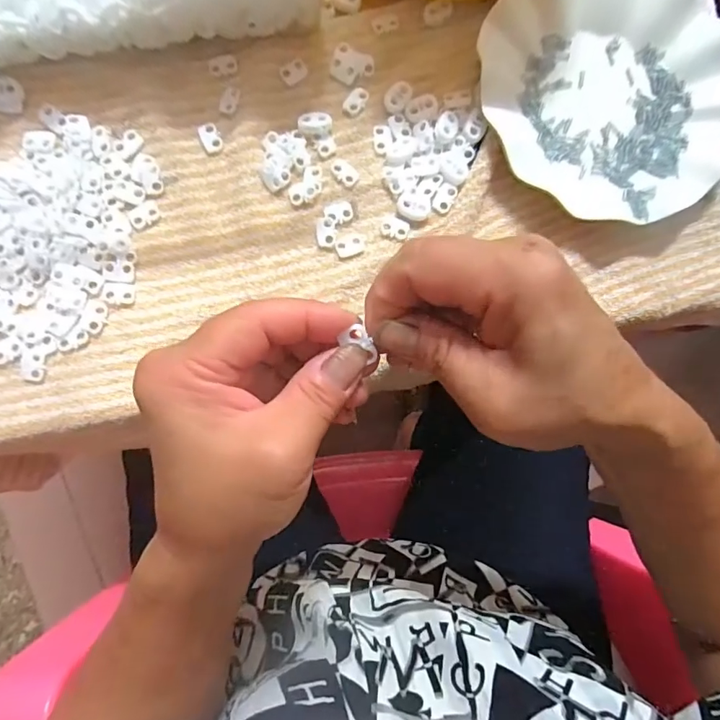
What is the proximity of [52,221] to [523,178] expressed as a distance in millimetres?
299

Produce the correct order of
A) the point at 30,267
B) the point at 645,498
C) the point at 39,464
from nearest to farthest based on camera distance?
the point at 645,498 → the point at 30,267 → the point at 39,464

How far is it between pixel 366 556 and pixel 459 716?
153 millimetres

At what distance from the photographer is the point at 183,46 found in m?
0.33

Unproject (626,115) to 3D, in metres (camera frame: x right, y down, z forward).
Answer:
(0.192, -0.174, 0.343)

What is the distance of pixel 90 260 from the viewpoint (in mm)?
307

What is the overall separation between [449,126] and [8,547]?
880 mm

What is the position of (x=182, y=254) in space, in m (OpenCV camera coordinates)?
(-0.112, -0.066, 0.314)

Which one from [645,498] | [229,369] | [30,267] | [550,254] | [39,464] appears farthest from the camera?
[39,464]

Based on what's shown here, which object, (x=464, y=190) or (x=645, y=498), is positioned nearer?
(x=645, y=498)

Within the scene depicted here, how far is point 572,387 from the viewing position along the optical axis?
0.15m

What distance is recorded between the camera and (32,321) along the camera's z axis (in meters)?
0.30

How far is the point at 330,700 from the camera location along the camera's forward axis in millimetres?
187

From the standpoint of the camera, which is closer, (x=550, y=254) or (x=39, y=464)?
(x=550, y=254)

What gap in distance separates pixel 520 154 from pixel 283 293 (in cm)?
18.3

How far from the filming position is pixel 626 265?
33.1 centimetres

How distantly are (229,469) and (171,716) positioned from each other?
15.8 cm

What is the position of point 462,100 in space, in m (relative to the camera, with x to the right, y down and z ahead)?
(0.071, -0.175, 0.333)

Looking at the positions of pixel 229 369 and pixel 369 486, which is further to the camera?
pixel 369 486

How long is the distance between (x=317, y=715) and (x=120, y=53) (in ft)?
1.27

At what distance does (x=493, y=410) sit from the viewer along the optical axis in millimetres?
158

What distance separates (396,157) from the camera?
1.076ft

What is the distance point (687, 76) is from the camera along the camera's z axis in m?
0.34
